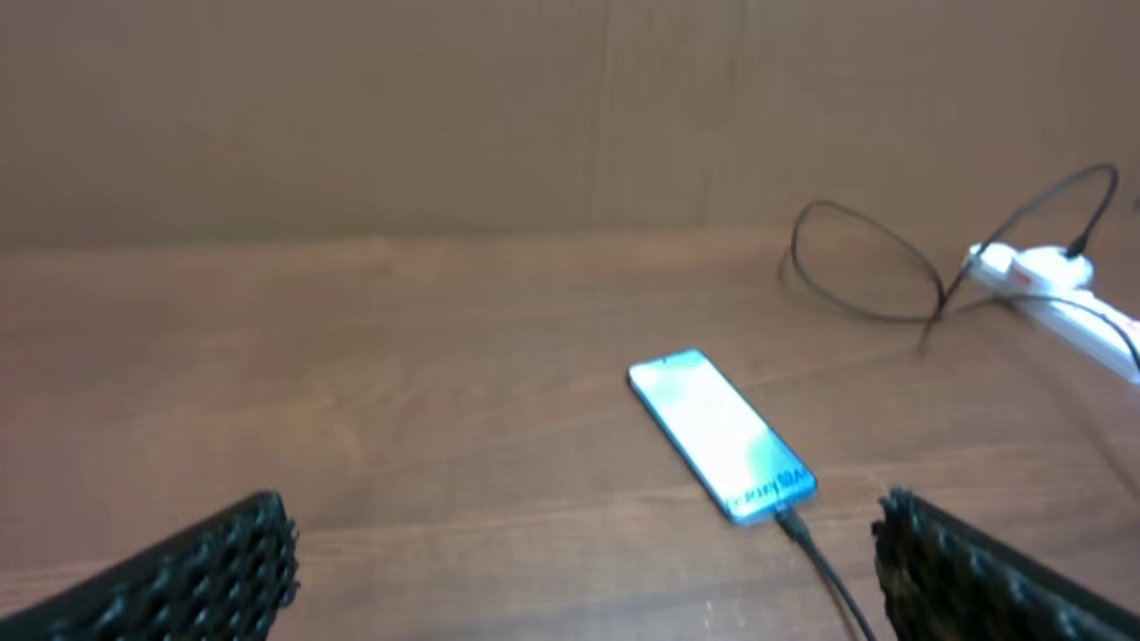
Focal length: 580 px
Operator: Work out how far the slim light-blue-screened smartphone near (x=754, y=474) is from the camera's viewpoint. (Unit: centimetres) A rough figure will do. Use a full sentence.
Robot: Seen from the camera, the slim light-blue-screened smartphone near (x=754, y=474) lies at a depth of 41 centimetres.
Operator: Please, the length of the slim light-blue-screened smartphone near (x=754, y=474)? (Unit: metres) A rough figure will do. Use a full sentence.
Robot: From one end to the other, the slim light-blue-screened smartphone near (x=754, y=474) is roughly 0.16 metres.
